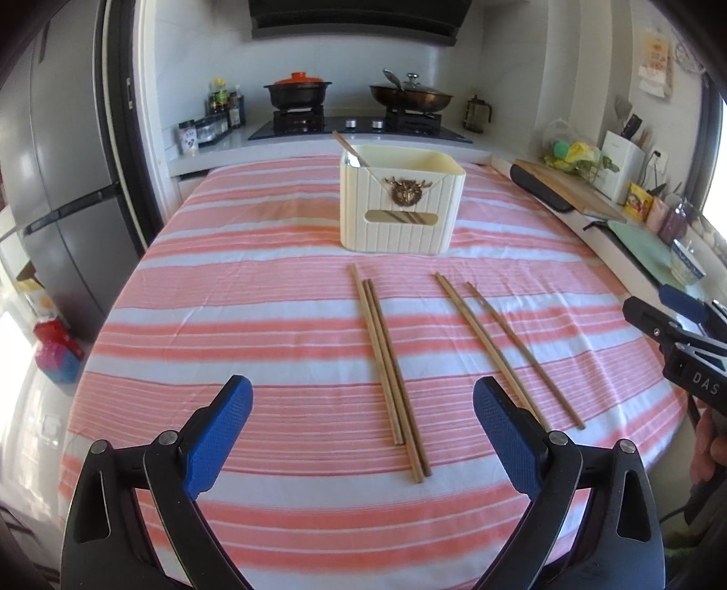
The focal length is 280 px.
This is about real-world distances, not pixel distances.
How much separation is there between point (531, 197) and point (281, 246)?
665 millimetres

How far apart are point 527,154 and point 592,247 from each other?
2.042 feet

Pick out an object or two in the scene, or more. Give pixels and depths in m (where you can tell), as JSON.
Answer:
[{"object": "cream utensil holder", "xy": [402, 200], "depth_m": 0.329}, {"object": "pink striped tablecloth", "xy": [226, 317], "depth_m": 0.290}, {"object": "spoon", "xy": [350, 149], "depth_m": 0.372}, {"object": "fridge", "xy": [59, 181]}]

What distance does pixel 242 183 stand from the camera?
1.883 feet

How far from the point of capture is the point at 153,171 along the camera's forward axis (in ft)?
1.890

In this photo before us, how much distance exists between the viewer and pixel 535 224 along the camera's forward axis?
1.637 feet

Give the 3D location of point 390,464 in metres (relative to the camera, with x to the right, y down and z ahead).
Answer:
(0.023, 0.127, 0.191)

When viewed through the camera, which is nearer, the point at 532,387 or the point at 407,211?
the point at 532,387

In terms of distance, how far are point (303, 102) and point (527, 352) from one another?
3.263ft

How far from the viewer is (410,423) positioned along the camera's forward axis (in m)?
0.216

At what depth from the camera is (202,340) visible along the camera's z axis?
26.5 cm

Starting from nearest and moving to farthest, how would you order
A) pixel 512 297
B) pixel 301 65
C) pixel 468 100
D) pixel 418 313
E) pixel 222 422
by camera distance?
pixel 222 422 → pixel 418 313 → pixel 512 297 → pixel 301 65 → pixel 468 100

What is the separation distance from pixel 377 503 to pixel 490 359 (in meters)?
0.180

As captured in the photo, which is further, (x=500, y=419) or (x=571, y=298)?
(x=571, y=298)

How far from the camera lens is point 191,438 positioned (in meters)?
0.066

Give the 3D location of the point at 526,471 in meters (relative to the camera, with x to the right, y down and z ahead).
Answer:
(0.048, 0.050, 0.060)

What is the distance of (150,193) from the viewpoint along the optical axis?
0.611m

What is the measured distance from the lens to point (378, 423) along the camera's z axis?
217mm
